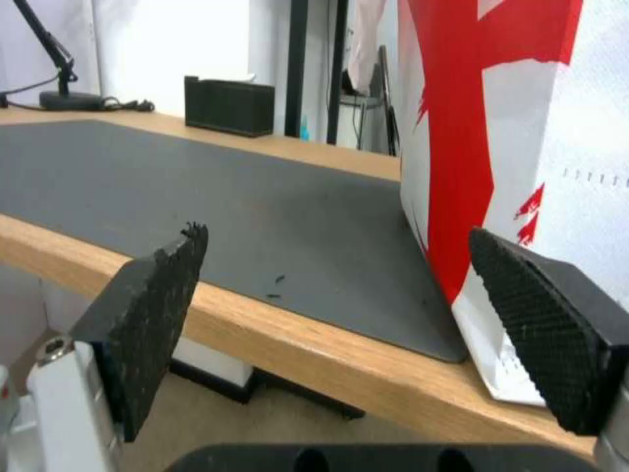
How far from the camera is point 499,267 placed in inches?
4.38

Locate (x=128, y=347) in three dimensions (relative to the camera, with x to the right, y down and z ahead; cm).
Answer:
(-4.9, 2.1, 8.1)

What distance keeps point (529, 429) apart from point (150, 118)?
1.003 metres

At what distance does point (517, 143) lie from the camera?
0.157 metres

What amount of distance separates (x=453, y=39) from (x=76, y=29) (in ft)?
3.995

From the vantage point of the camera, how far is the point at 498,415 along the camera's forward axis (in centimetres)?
16.5

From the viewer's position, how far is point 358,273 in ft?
0.909

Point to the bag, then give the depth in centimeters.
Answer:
(523, 132), 15.4 centimeters

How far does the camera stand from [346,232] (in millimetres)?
349

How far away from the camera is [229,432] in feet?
3.747

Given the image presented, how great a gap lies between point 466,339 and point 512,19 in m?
0.131

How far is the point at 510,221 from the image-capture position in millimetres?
162

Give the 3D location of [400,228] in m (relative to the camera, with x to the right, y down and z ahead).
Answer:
(0.099, -0.010, 0.377)

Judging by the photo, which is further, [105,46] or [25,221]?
[105,46]

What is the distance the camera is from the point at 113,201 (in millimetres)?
366

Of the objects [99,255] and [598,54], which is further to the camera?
[99,255]

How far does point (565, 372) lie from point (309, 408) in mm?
1262
